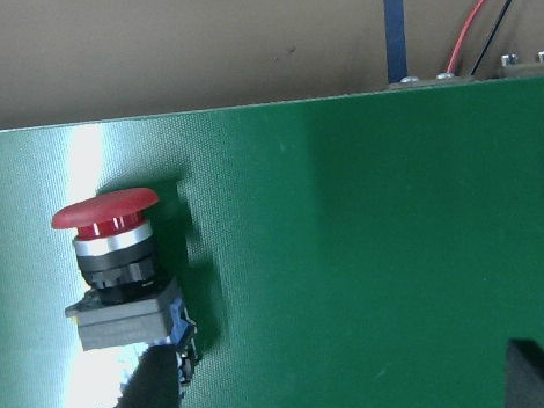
What's the distance from my viewpoint to the red button?
(A) 0.208 m
(B) 0.109 m
(C) 0.058 m
(D) 0.394 m
-> A
Guess the length of the red button.
(A) 0.039 m
(B) 0.056 m
-> A
